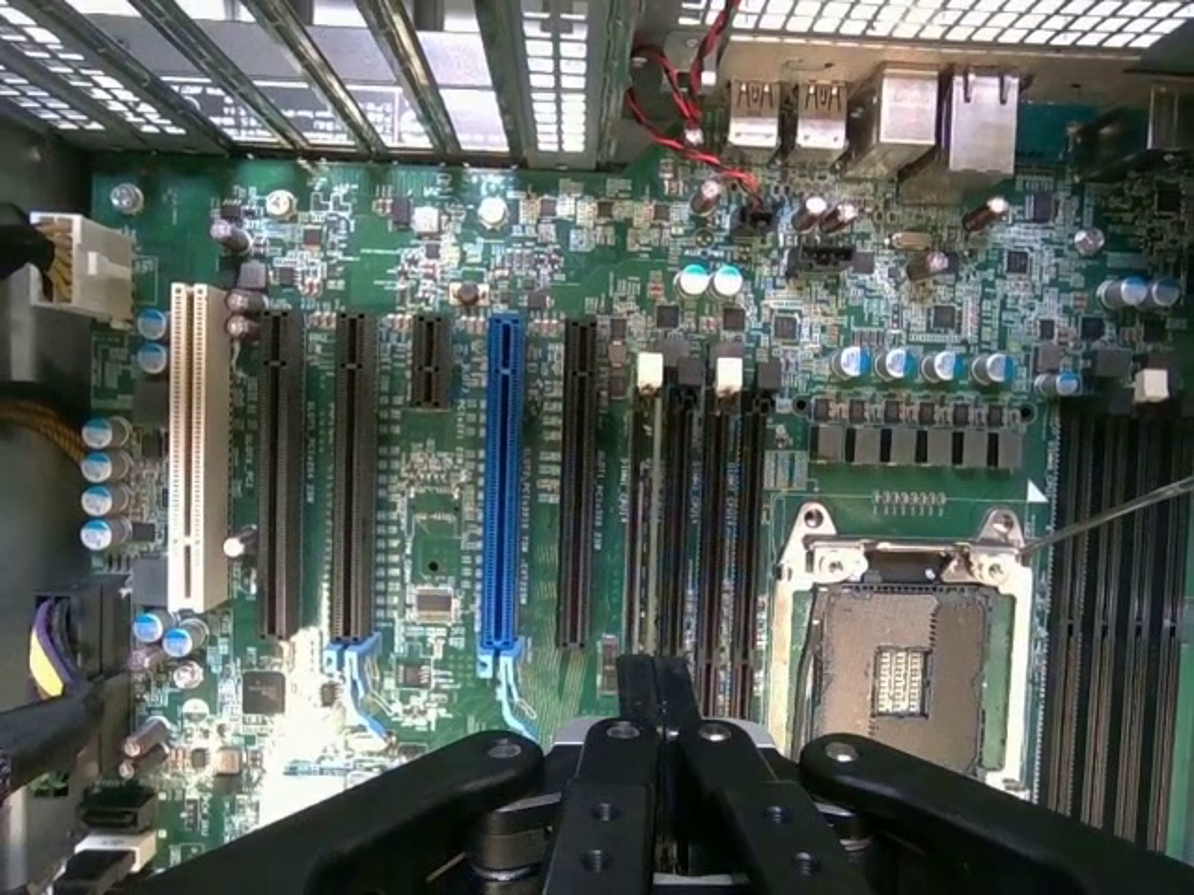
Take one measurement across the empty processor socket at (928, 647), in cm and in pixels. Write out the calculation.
True span ≈ 6.8 cm
Edge pixels: (800, 642), (1027, 651)
Apparent span = sqrt((1027 - 800)^2 + (651 - 642)^2) = 227 px
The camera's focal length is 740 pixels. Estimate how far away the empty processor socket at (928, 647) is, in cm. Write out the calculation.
Depth = focal length * true span / apparent span = 740 * 6.8 / 227 = 22.2 cm
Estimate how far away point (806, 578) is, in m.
0.21
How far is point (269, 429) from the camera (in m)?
0.20
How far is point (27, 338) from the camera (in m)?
0.19
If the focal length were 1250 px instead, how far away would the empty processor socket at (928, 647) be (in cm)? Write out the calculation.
Depth = focal length * true span / apparent span = 1250 * 6.8 / 227 = 37.4 cm
